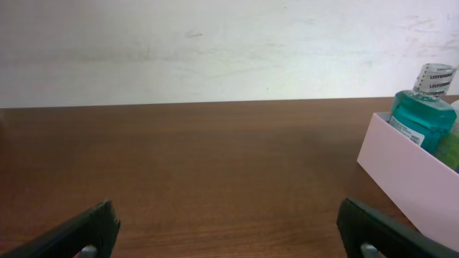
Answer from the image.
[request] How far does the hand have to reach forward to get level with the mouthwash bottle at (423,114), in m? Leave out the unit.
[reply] 0.194
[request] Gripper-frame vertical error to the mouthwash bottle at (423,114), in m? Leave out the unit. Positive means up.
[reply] -0.036
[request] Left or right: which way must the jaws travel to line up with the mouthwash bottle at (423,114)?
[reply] right
